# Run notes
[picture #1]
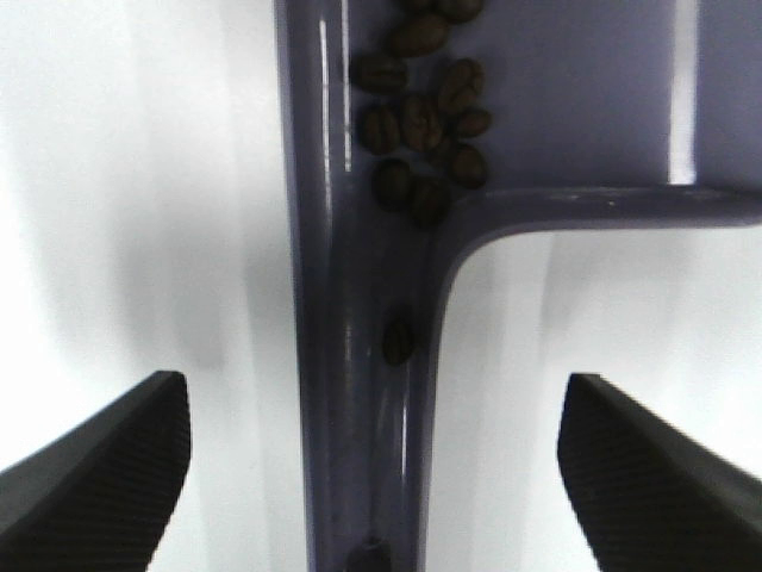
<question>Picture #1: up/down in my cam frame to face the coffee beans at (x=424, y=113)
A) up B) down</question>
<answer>A</answer>
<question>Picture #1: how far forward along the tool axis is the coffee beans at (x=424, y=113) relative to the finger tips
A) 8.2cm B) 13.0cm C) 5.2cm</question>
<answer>C</answer>
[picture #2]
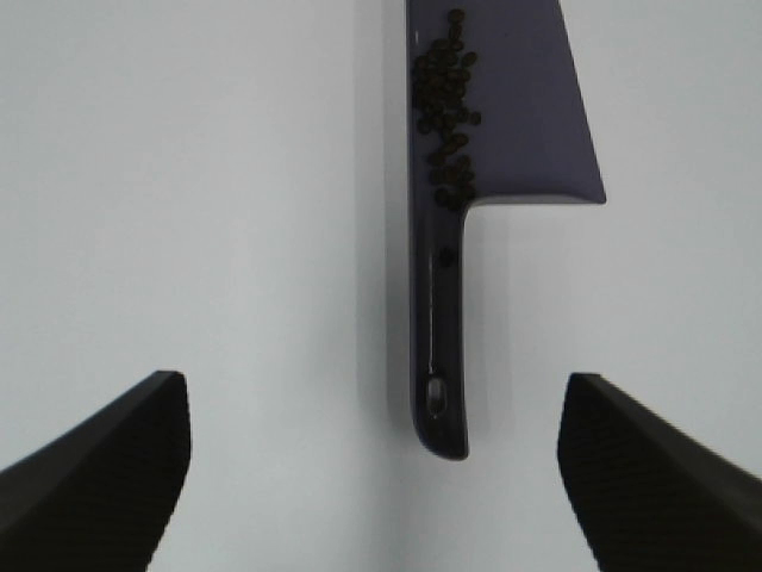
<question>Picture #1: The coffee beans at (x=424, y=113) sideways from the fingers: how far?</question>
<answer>Right 1.2cm</answer>
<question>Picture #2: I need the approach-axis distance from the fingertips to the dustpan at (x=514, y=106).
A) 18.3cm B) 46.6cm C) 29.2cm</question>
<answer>C</answer>
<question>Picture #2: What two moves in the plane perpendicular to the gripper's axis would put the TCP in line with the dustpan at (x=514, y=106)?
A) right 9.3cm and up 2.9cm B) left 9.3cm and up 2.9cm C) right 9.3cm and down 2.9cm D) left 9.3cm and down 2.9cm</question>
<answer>A</answer>
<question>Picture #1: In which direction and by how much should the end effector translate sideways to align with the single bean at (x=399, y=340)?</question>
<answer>Right 0.7cm</answer>
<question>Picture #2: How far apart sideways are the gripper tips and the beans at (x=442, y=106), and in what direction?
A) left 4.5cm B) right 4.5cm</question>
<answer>B</answer>
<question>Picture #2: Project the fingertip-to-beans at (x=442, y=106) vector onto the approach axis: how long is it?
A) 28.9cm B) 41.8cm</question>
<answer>A</answer>
